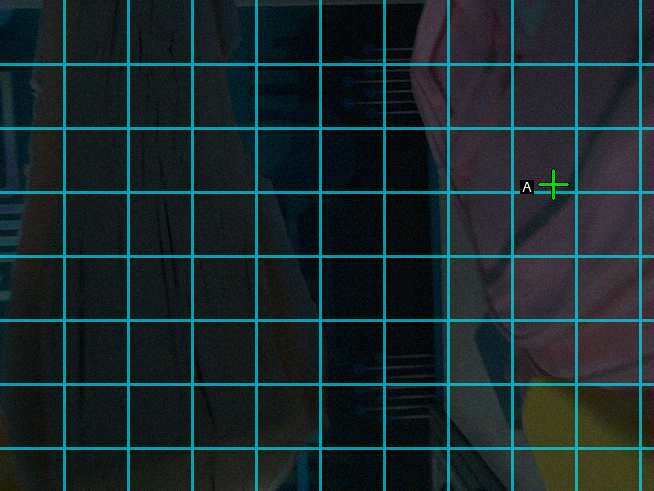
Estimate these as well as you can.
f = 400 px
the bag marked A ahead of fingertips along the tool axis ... 0.139 meters
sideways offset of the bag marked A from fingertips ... right by 0.119 meters
